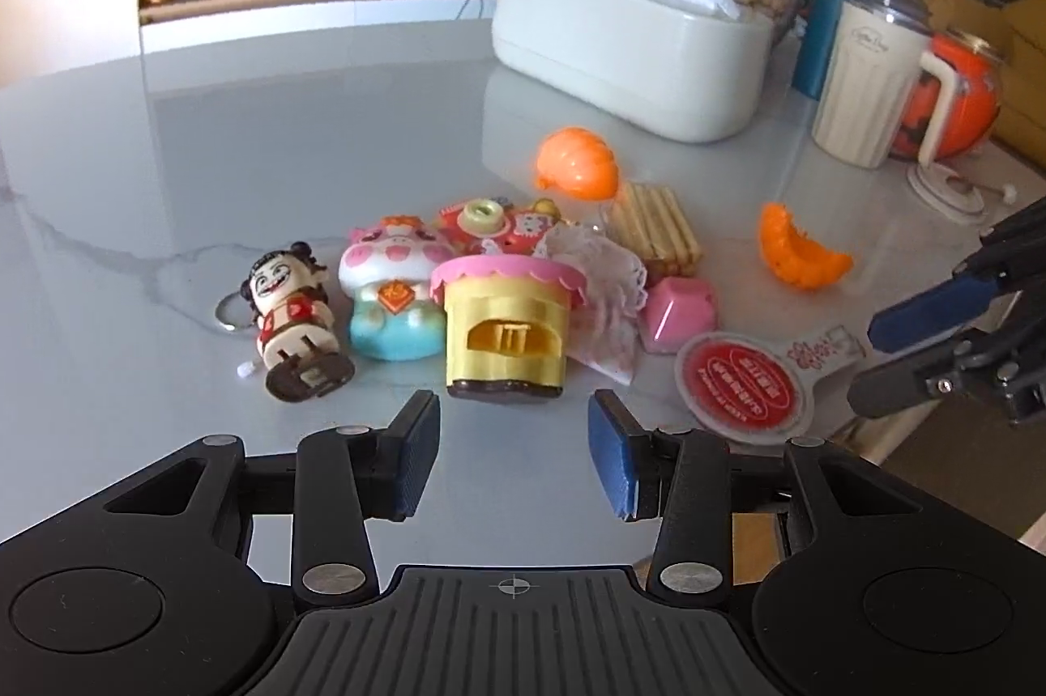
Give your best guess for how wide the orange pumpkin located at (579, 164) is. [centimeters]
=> about 5.0cm
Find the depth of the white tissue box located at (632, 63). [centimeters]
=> about 42.4cm
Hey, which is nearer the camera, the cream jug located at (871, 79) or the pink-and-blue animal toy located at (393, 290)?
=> the pink-and-blue animal toy
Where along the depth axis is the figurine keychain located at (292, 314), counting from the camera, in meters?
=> about 0.205m
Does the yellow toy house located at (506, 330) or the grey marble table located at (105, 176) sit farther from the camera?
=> the grey marble table
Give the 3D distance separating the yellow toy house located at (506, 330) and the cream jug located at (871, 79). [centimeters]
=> about 40.1cm
